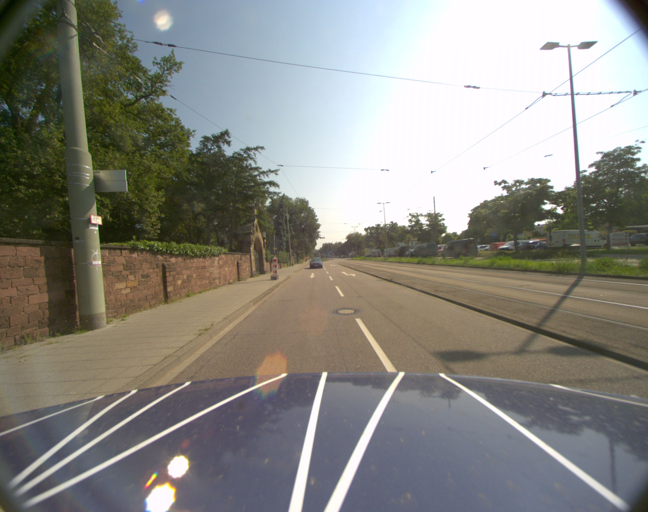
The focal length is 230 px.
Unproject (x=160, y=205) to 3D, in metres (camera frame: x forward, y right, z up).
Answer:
(12.12, -8.77, 2.81)

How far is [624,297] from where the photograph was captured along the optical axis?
20.0ft

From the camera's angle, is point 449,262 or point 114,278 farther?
point 449,262

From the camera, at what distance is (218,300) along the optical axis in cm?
899

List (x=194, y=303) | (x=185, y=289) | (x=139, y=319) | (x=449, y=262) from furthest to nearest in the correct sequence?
(x=449, y=262)
(x=185, y=289)
(x=194, y=303)
(x=139, y=319)

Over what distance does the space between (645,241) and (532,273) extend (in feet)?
118

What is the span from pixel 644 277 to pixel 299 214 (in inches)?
2069

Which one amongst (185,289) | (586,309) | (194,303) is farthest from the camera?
(185,289)

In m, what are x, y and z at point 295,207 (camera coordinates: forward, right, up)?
(55.56, -7.16, 12.48)

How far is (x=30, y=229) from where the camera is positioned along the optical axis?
8.98 meters

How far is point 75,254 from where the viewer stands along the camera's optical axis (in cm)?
481

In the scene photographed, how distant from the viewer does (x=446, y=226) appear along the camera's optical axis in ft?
138

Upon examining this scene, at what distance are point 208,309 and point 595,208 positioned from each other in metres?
35.4

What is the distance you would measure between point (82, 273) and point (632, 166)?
38.1 meters

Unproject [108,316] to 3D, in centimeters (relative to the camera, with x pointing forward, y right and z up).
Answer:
(586, -557, -150)

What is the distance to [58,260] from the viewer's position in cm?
484

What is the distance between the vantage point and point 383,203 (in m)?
40.0

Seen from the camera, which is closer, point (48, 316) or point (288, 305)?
point (48, 316)

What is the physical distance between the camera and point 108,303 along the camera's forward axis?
586cm

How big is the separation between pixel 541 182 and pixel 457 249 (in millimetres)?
10619

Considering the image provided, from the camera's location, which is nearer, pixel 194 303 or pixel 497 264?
pixel 194 303

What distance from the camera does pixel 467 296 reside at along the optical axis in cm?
761

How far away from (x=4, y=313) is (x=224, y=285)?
9.07 meters
